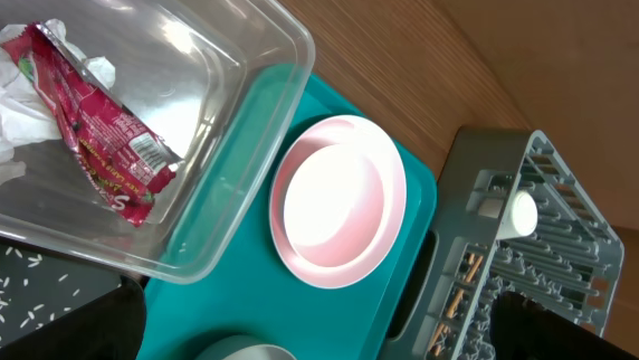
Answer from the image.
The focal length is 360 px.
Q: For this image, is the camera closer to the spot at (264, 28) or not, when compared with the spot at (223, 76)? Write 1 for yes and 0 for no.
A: 1
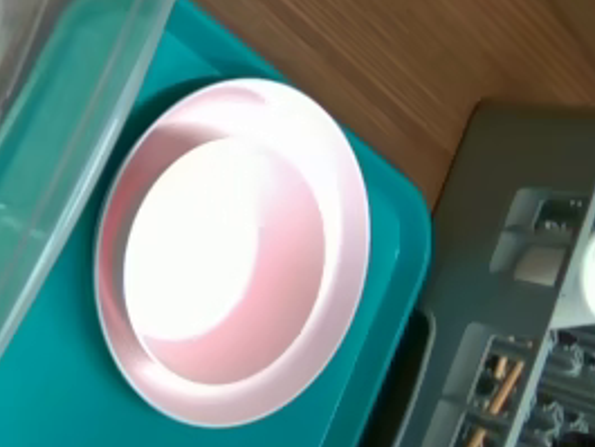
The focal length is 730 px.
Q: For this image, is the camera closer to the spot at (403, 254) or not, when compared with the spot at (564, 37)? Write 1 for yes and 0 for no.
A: 1
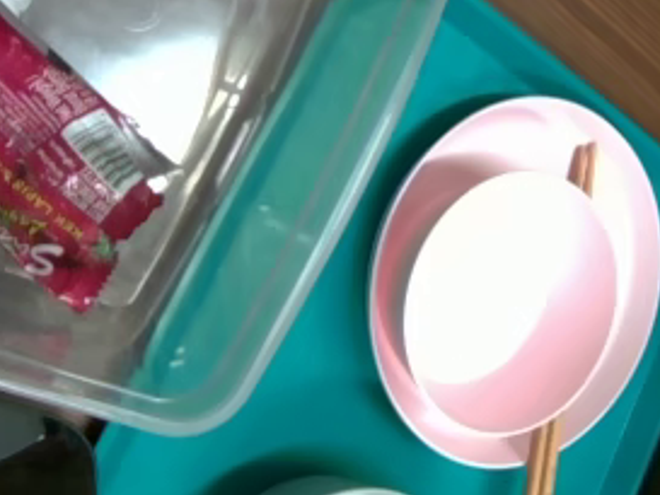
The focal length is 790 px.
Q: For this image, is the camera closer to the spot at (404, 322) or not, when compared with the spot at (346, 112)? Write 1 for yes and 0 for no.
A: 0
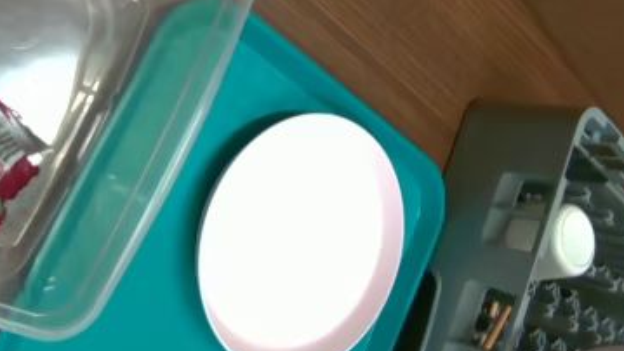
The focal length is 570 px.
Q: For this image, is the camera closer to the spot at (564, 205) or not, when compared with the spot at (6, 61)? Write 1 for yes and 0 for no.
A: 0
